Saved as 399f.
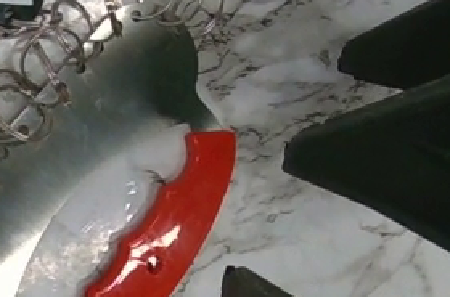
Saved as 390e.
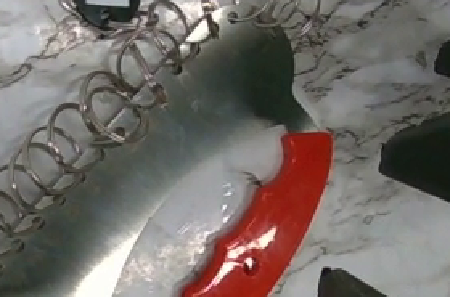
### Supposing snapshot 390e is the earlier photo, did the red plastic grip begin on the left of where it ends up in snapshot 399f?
No

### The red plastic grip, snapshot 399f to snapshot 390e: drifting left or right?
Right

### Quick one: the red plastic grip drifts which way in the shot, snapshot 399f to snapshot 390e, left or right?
Right

